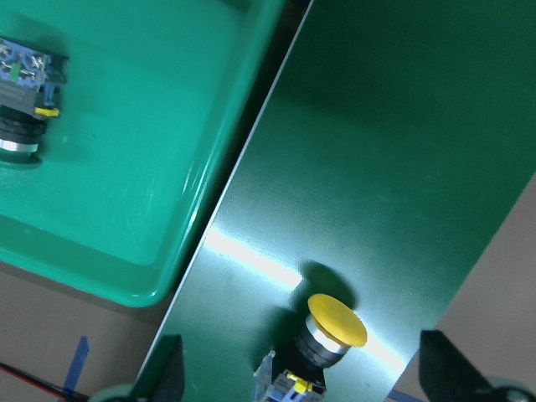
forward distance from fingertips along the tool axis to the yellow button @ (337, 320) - 5.1 cm
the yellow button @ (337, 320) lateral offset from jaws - Right 2.5 cm
